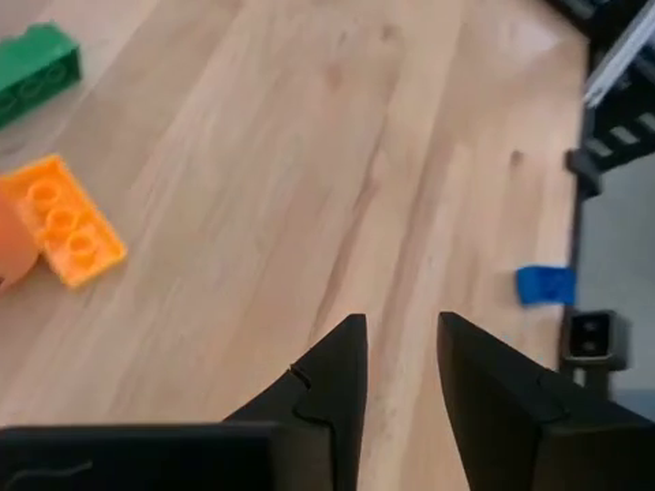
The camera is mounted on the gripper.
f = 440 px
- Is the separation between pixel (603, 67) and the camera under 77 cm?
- yes
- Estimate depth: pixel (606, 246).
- It's about 183.8 cm away.
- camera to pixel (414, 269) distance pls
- About 34.6 cm from the camera.
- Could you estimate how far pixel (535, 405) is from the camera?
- Looks like 5.9 cm.
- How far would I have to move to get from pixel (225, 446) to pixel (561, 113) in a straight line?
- 55.8 cm or so.
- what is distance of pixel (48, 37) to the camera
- It's about 24.9 cm away.
